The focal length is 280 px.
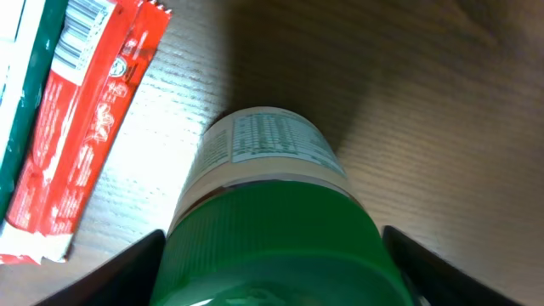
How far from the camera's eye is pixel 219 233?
61mm

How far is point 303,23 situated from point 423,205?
0.125 meters

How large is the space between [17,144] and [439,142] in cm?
19.7

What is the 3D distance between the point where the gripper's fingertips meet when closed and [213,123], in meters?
0.064

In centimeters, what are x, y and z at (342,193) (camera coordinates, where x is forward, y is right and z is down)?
(7.6, 2.0, 1.2)

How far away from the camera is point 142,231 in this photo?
6.09 inches

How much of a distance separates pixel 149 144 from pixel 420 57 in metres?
0.130

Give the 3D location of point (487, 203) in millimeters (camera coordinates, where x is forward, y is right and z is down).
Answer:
(166, 133, 32)

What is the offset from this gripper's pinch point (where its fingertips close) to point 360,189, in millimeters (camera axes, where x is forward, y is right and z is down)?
(58, 51, -14)

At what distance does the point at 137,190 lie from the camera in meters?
0.142

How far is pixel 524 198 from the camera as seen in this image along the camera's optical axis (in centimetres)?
16.6

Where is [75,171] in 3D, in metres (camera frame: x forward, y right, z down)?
(0.125, -0.089, 0.009)

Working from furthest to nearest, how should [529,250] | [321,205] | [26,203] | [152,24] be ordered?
[529,250], [26,203], [152,24], [321,205]

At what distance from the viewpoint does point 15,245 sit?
137mm

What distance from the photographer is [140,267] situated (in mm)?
74

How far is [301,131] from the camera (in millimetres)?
105

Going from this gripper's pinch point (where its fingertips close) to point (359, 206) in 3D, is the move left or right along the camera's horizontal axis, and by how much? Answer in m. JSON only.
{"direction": "right", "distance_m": 0.026}

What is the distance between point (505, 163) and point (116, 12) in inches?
8.02

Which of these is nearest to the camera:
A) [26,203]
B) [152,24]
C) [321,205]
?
[321,205]

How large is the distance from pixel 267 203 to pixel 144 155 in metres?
0.091

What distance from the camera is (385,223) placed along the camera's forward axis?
16.7 centimetres

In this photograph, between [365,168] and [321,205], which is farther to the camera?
[365,168]

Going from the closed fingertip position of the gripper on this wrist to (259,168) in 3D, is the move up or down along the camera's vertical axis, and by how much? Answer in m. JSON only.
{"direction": "up", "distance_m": 0.030}

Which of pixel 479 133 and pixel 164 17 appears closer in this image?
pixel 164 17

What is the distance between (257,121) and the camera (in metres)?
0.107

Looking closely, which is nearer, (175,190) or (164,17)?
(164,17)

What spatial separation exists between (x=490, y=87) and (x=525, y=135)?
0.040 meters
